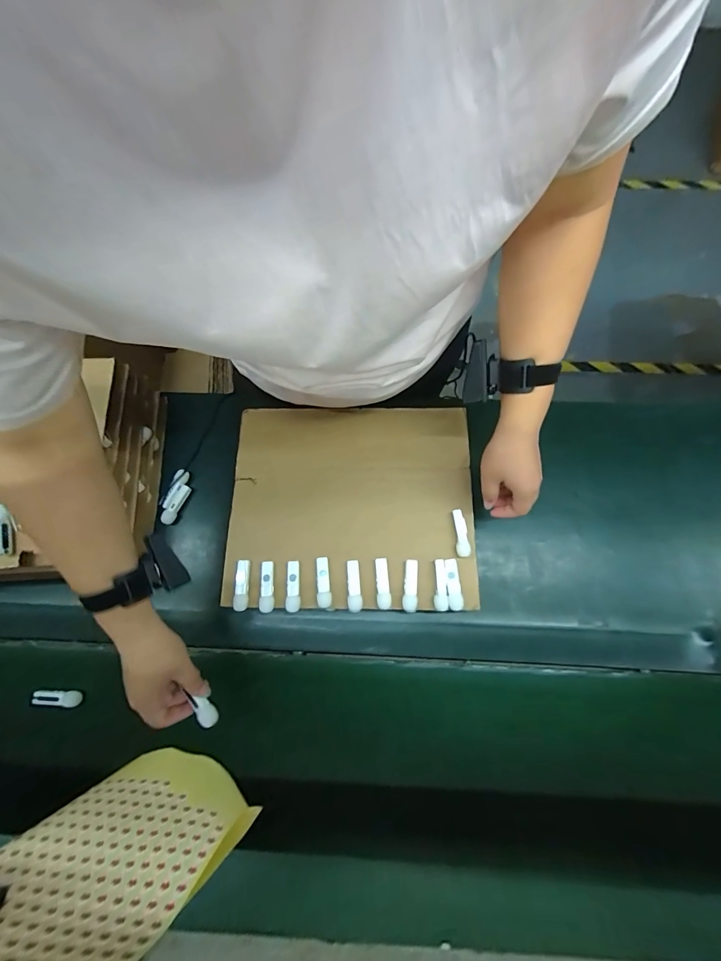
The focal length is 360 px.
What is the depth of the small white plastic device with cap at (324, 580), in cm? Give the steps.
Opposite edges: (323, 557), (324, 609)
Physical span ≈ 7.1 cm
Span in the image = sqrt((324 - 323)^2 + (609 - 557)^2) = 52 px
Distance from the camera = focal length * physical span / span in the image = 360 * 7.1 / 52 = 49.2 cm
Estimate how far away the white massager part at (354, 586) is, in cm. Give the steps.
Opposite edges: (354, 560), (355, 612)
Physical span ≈ 7.1 cm
Span in the image = sqrt((355 - 354)^2 + (612 - 560)^2) = 52 px
Distance from the camera = focal length * physical span / span in the image = 360 * 7.1 / 52 = 49.2 cm
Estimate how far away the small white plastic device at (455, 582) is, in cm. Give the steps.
Opposite edges: (451, 558), (457, 611)
Physical span ≈ 7.1 cm
Span in the image = sqrt((457 - 451)^2 + (611 - 558)^2) = 53 px
Distance from the camera = focal length * physical span / span in the image = 360 * 7.1 / 53 = 48.2 cm
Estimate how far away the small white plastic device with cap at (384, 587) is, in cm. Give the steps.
Opposite edges: (382, 558), (384, 610)
Physical span ≈ 7.1 cm
Span in the image = sqrt((384 - 382)^2 + (610 - 558)^2) = 52 px
Distance from the camera = focal length * physical span / span in the image = 360 * 7.1 / 52 = 49.2 cm
